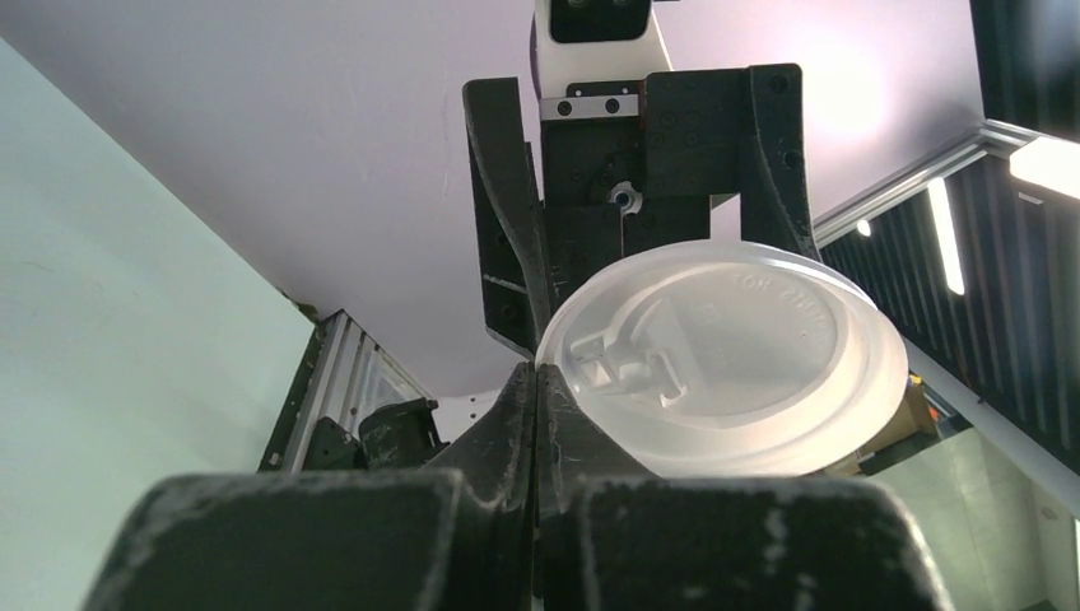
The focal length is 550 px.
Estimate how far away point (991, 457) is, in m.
3.379
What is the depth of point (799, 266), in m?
0.152
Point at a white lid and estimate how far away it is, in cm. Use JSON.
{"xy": [725, 350], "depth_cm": 16.9}
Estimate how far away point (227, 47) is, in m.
0.606
